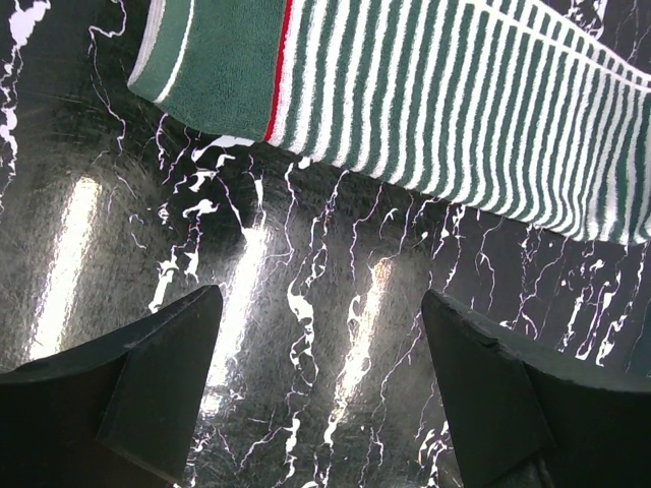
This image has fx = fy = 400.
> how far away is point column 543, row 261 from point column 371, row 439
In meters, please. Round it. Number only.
0.24
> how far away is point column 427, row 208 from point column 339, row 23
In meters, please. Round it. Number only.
0.16
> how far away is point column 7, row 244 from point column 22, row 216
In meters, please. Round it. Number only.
0.02
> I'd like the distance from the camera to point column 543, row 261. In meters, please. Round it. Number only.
0.40
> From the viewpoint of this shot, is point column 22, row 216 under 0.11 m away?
no
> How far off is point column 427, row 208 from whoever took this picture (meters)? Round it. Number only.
0.33
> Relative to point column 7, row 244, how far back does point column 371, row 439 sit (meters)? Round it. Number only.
0.12
